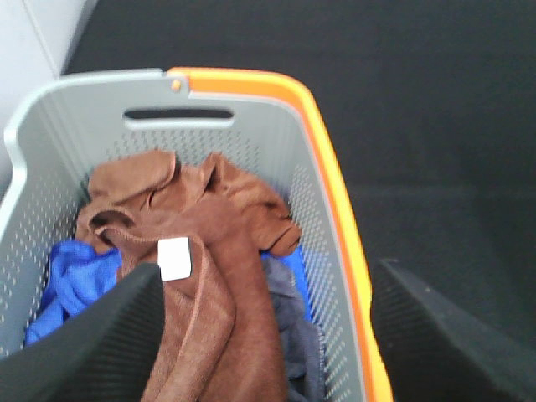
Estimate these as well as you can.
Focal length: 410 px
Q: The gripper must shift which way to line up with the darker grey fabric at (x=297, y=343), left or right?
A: right
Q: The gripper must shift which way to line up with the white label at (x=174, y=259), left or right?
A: left
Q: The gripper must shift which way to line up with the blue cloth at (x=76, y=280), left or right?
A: left
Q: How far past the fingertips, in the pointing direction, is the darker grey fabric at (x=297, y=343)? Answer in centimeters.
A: 17.9cm
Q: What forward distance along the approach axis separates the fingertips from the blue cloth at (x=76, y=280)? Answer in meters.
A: 0.215m
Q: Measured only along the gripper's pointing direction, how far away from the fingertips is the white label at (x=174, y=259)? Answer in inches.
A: 8.0in
